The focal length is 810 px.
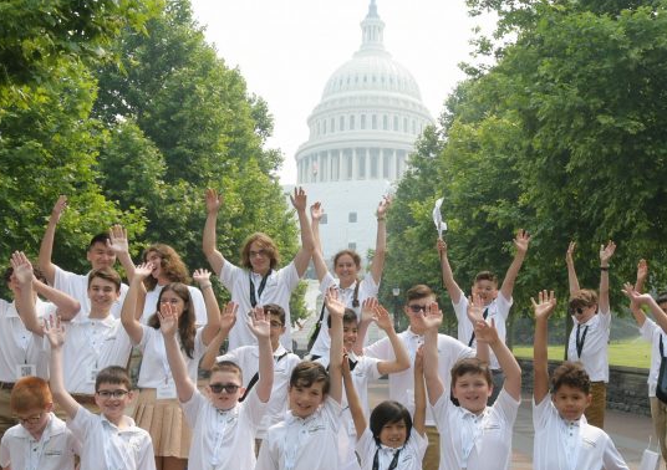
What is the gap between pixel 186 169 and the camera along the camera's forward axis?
2912 centimetres

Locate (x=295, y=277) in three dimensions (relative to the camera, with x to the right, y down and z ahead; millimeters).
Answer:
(-328, 383, 7121)

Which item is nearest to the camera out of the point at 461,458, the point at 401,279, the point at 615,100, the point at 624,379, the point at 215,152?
the point at 461,458

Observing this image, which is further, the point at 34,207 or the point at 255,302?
the point at 34,207

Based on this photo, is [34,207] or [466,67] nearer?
[34,207]

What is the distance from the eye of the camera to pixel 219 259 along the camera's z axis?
274 inches

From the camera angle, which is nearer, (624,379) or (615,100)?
(615,100)

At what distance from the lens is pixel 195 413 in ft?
17.0

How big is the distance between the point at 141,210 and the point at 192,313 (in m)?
18.6

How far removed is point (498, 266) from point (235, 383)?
2186 cm

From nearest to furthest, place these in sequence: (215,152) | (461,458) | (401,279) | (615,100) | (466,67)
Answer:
(461,458)
(615,100)
(466,67)
(215,152)
(401,279)

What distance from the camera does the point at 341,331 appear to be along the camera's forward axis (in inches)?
206

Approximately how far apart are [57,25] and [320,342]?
20.8 ft

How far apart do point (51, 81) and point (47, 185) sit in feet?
31.4

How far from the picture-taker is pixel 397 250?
6032 cm

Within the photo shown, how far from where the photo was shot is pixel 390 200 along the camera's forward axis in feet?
25.6

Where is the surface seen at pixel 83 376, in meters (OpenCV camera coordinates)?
(-1.80, 1.03, 5.91)

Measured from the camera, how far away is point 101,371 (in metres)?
5.45

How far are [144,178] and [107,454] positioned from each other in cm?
2198

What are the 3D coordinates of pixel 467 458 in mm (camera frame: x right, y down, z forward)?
(795, 1326, 4684)

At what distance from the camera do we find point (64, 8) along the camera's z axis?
10590 millimetres

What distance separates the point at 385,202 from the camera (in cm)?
735

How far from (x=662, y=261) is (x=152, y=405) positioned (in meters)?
15.6
